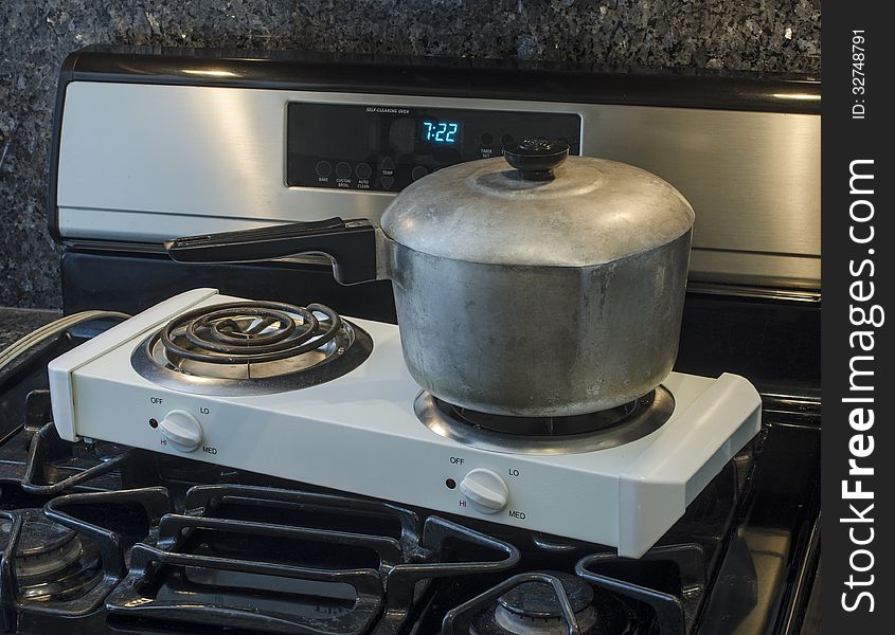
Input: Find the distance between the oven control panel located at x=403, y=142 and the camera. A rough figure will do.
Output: around 1.6 meters
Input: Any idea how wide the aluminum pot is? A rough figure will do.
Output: around 0.2 meters
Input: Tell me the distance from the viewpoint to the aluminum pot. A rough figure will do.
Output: around 1.2 meters
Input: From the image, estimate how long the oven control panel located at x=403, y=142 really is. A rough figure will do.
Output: around 0.3 meters
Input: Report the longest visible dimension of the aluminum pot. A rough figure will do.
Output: around 0.4 meters
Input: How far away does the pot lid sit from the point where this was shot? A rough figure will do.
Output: around 1.2 meters
